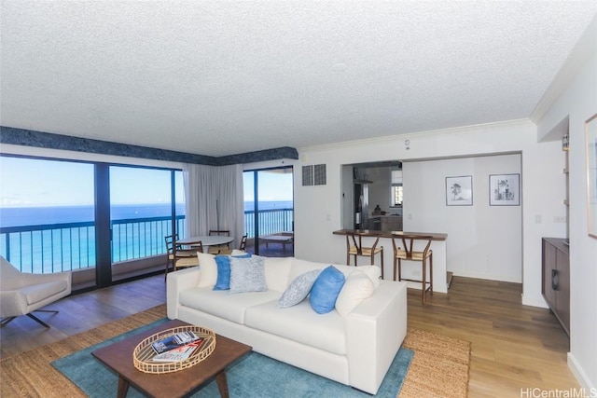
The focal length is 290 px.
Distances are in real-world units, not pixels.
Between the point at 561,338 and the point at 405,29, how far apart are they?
11.1 ft

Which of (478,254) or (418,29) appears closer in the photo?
(418,29)

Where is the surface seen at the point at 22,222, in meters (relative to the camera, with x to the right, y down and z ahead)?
(-4.27, 0.36, 4.43)

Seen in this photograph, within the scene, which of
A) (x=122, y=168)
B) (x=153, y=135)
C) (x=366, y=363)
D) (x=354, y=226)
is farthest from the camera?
(x=354, y=226)

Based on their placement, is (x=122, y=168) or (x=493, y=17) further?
(x=122, y=168)

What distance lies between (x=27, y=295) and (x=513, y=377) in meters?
4.89

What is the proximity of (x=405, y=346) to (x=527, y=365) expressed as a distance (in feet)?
3.22

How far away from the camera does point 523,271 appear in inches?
153

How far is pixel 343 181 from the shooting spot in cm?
576

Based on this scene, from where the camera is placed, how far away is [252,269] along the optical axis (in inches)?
128

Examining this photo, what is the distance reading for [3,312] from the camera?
124 inches

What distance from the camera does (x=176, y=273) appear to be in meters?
3.41

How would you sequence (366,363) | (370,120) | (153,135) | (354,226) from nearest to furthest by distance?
(366,363)
(370,120)
(153,135)
(354,226)

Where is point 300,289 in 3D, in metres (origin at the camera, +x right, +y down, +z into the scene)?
(0.02, 0.86, 2.73)

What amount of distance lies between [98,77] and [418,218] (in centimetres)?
524

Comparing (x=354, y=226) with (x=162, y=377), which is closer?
(x=162, y=377)

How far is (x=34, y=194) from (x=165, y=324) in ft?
12.3

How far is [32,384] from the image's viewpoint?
230cm

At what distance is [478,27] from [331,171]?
3790 millimetres

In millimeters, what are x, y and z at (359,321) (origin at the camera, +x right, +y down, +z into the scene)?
(452, 905, 2117)

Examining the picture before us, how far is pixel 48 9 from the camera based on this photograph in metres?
1.51

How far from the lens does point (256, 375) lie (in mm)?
2383

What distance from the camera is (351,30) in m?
1.72
